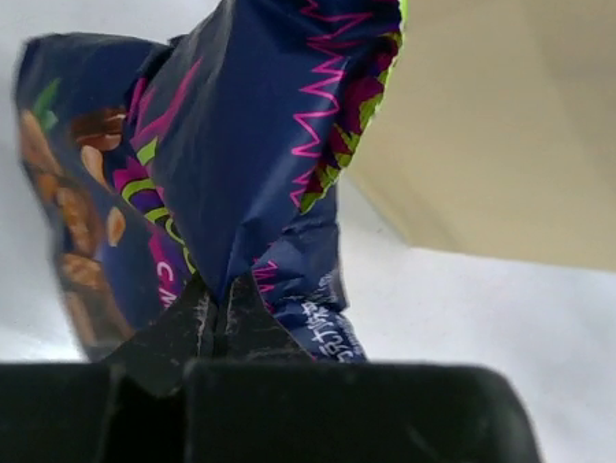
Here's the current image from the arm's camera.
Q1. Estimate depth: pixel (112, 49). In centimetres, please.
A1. 17.5cm

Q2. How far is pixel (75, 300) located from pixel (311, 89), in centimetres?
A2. 17.6cm

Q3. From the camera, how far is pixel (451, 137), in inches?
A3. 12.2in

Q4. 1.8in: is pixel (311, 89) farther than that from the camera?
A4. yes

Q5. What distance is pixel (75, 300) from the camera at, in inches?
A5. 9.4in

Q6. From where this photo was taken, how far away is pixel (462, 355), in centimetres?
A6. 50.3cm

